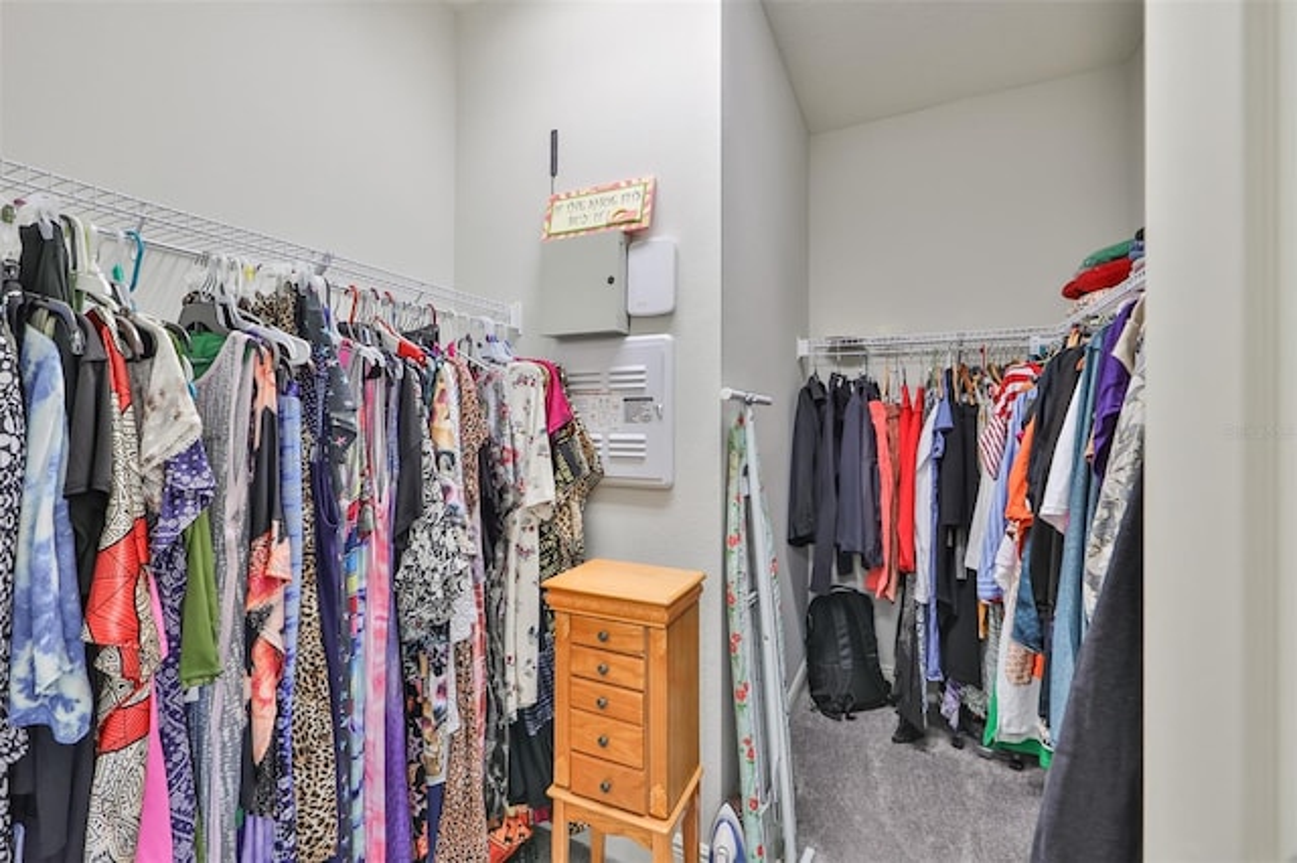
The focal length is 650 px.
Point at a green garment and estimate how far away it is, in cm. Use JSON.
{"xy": [199, 608], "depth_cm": 119.4}
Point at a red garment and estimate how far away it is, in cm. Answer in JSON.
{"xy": [122, 586], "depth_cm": 106.8}
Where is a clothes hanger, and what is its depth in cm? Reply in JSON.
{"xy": [100, 288], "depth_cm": 115.8}
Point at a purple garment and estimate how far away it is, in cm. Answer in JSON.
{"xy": [331, 614], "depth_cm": 142.6}
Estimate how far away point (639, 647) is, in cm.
163.2
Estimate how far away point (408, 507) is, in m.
1.576
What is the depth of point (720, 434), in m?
1.934
